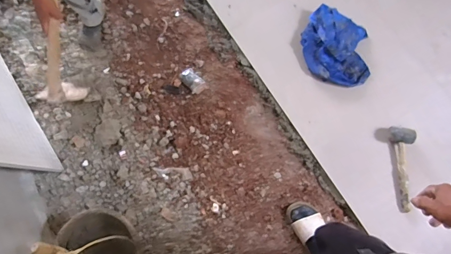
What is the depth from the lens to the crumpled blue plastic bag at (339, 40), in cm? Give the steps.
Edge pixels: (334, 8), (334, 84)
True span across the line of sight ≈ 30.9 cm
Apparent span = 84 − 8 = 76 px
Focal length ≈ 350 px
Distance = focal length × true span / apparent span = 350 × 30.9 / 76 = 142.3 cm
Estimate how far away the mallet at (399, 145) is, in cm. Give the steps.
Edge pixels: (403, 127), (403, 212)
True span across the line of sight ≈ 30.4 cm
Apparent span = 212 − 127 = 85 px
Distance = focal length × true span / apparent span = 350 × 30.4 / 85 = 125.2 cm
